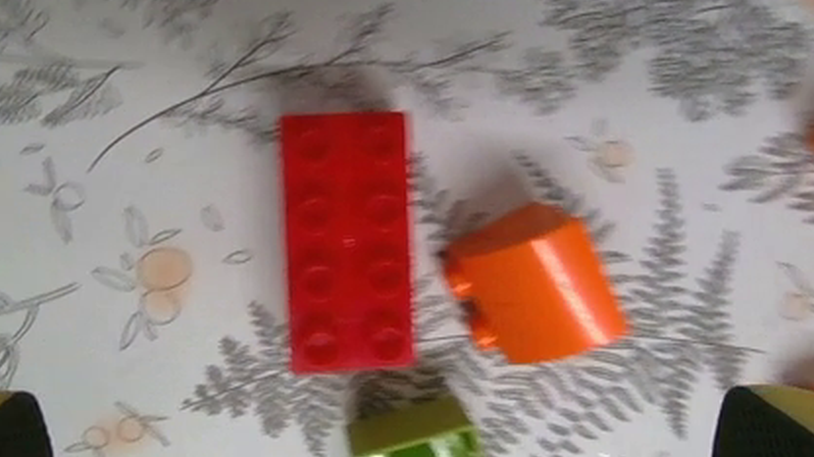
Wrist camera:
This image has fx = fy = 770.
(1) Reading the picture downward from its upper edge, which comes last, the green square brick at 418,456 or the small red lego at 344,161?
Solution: the green square brick
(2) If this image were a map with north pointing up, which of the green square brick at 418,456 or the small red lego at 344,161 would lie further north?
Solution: the small red lego
